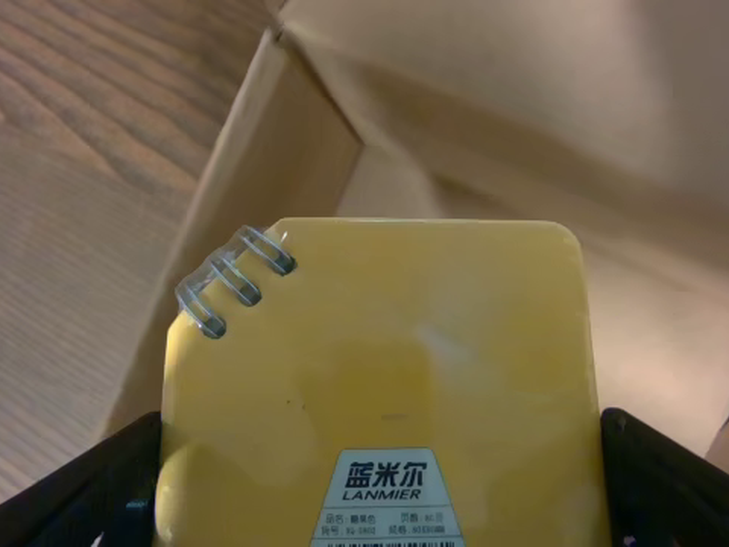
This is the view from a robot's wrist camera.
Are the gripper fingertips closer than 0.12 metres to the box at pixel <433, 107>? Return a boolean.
true

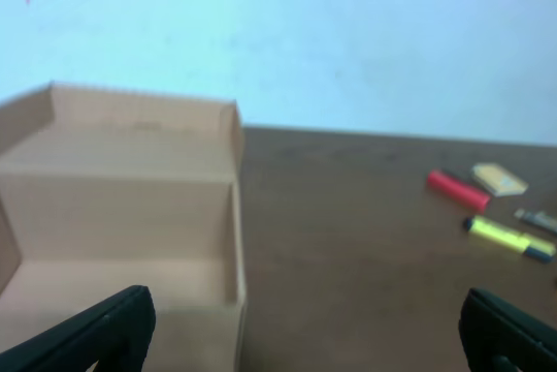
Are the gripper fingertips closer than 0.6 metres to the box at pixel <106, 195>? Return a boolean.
true

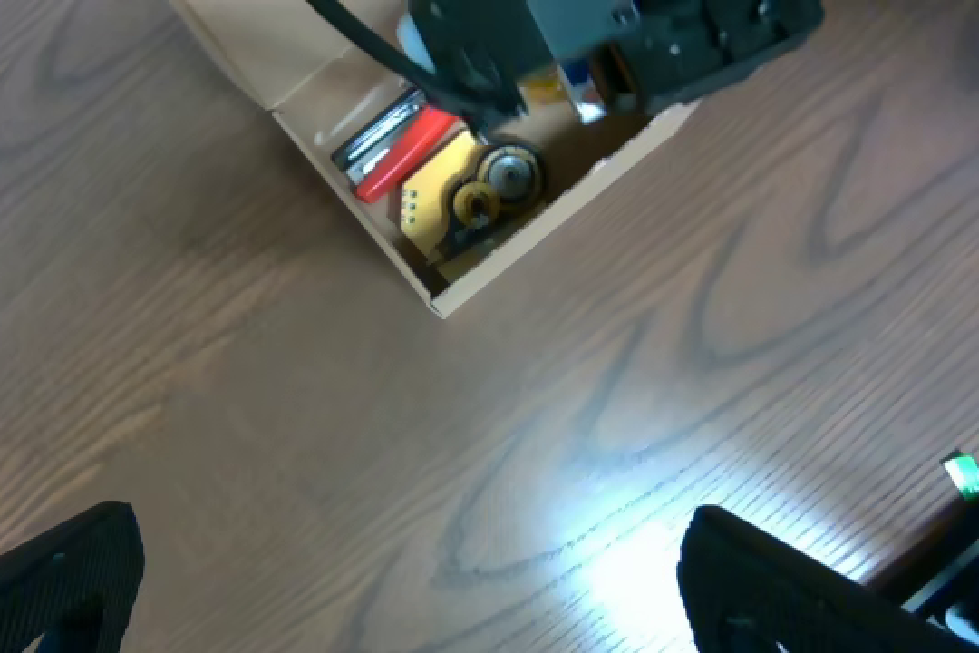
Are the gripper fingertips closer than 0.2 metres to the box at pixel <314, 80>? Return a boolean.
false

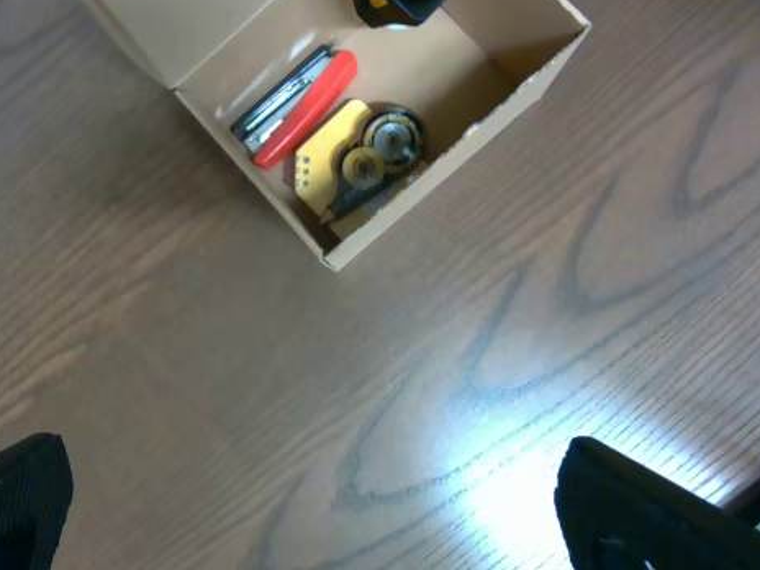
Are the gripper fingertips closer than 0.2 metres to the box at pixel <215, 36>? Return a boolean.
false

